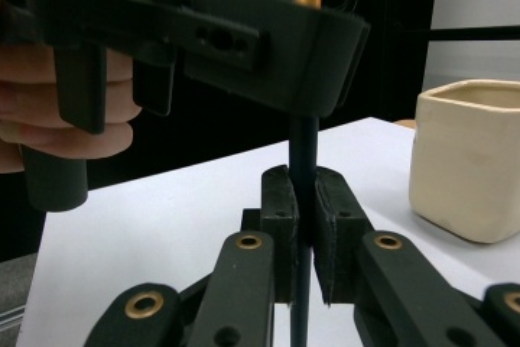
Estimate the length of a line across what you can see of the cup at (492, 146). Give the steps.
Actual span ~ 13.1 cm
Edge pixels: (483, 242), (499, 81)
Span in pixels = sqrt((499 - 483)**2 + (242 - 81)**2) = 162 px
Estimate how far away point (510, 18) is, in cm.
117.6
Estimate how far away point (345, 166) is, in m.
0.39
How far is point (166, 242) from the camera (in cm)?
28.5
